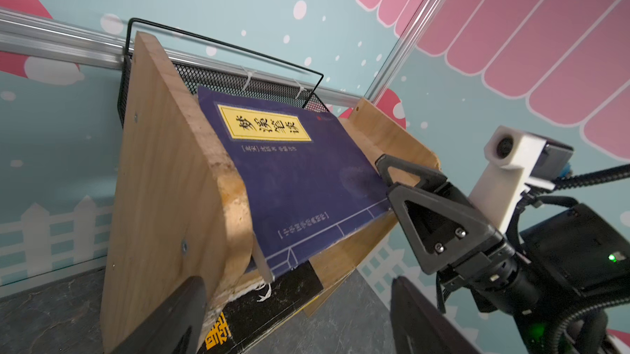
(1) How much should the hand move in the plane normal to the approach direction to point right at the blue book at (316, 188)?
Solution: 19 millimetres right, then 21 millimetres down
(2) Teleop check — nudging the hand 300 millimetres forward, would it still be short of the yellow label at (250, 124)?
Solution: no
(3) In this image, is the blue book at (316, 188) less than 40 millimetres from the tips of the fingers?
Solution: no
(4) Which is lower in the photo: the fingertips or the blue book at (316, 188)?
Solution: the fingertips
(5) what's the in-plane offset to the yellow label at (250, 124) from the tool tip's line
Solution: 36 millimetres left, then 21 millimetres up
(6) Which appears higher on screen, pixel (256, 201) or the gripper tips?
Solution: pixel (256, 201)
